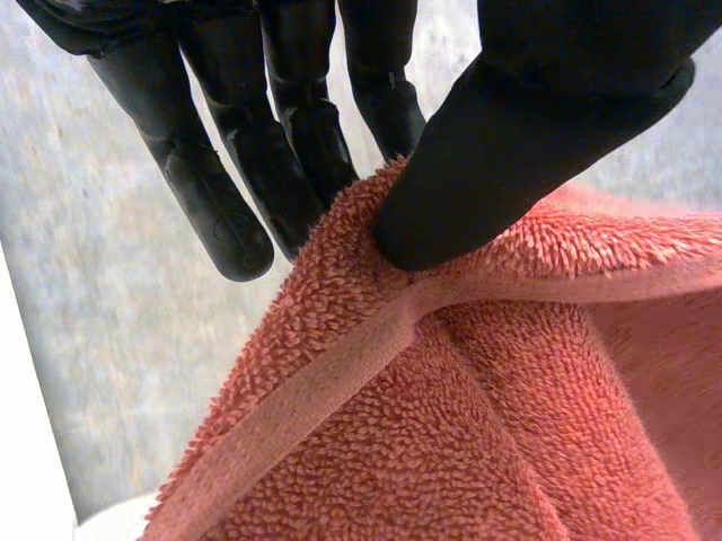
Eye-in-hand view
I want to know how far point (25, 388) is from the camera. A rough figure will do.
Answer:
24 inches
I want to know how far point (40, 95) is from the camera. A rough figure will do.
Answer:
25 inches
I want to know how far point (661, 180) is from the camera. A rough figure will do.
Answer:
33 inches
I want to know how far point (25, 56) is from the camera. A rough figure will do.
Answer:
25 inches
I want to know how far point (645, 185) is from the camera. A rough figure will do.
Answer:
32 inches
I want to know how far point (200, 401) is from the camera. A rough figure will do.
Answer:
27 inches
